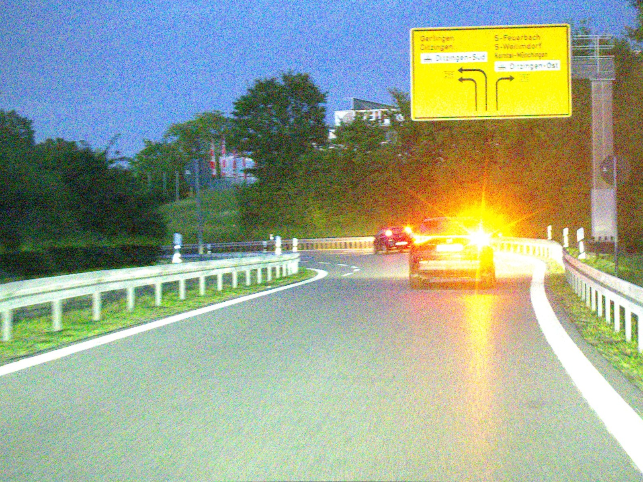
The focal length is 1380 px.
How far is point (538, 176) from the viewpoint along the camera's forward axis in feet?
238

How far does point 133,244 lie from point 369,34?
17592 millimetres

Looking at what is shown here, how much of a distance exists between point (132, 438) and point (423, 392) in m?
3.32

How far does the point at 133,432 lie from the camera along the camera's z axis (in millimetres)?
9587

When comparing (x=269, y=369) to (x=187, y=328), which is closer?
(x=269, y=369)

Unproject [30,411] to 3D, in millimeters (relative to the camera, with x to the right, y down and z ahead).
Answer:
(-2263, 1319, 10714)

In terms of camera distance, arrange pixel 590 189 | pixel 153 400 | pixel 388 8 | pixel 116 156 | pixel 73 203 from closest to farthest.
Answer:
pixel 153 400, pixel 73 203, pixel 116 156, pixel 388 8, pixel 590 189

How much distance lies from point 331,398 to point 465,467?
313cm

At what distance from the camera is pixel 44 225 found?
1247 inches

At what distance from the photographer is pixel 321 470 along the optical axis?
27.1 feet

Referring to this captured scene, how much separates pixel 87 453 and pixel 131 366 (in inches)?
215

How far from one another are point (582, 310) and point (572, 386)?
1023 centimetres

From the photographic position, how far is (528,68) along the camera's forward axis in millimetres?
51968

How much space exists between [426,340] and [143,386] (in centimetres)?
538

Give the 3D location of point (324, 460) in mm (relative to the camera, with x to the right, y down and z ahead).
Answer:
(21, 1340, 8479)

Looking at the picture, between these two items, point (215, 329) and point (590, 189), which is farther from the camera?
point (590, 189)

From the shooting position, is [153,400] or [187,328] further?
[187,328]

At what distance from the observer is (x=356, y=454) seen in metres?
8.67

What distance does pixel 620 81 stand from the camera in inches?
2045

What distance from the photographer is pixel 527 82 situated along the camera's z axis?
5199cm

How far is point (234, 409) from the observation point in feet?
35.1

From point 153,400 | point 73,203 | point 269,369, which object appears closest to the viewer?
point 153,400

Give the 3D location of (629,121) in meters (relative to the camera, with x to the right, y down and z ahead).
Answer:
(11.58, -4.47, 51.70)
